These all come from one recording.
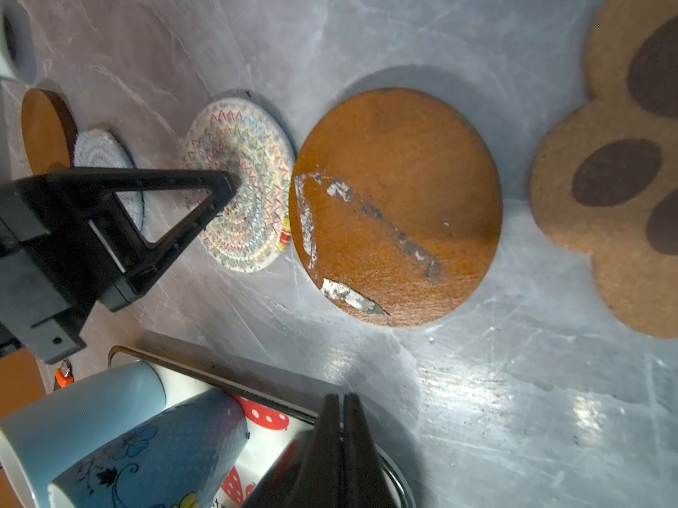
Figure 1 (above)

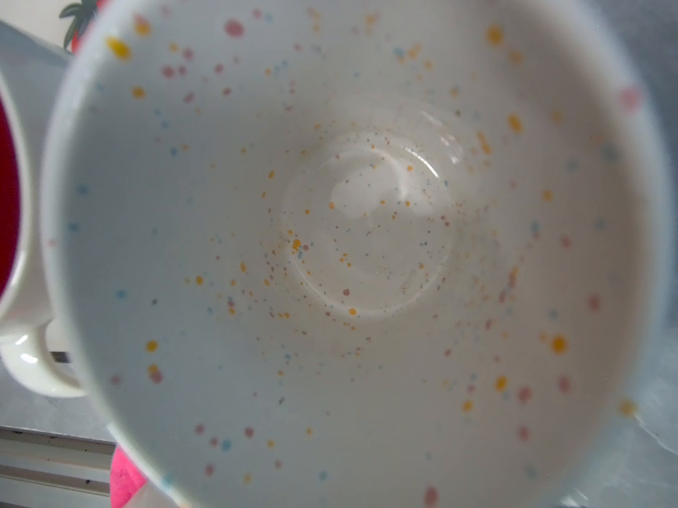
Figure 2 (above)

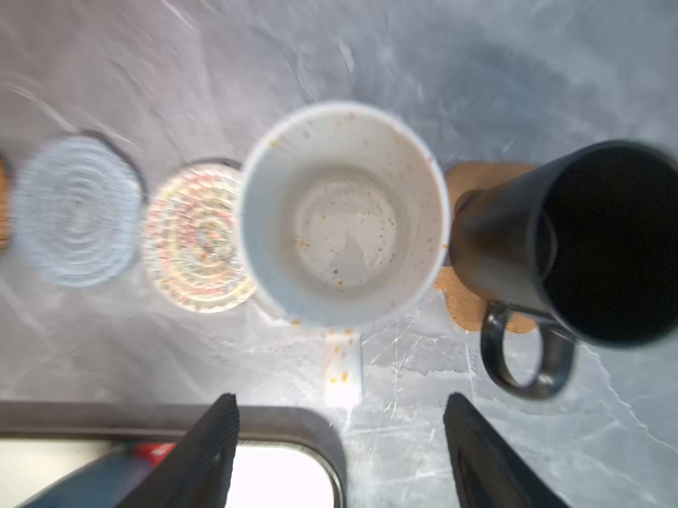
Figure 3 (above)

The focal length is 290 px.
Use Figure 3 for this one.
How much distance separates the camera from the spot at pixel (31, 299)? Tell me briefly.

Looks like 235 mm.

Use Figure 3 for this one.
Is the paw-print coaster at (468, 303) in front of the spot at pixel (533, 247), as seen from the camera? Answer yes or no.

no

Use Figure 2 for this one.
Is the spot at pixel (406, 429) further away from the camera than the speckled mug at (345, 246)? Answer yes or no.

no

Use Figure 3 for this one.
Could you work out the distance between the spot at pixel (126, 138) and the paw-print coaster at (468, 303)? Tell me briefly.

Best guess: 293 mm.

